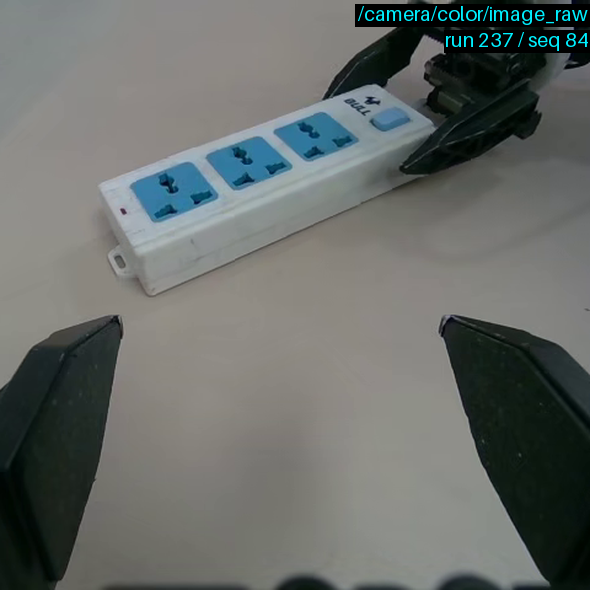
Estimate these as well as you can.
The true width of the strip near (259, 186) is 6.0cm.
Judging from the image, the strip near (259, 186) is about 16.9cm long.
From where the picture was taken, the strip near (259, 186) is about 22.9cm away.
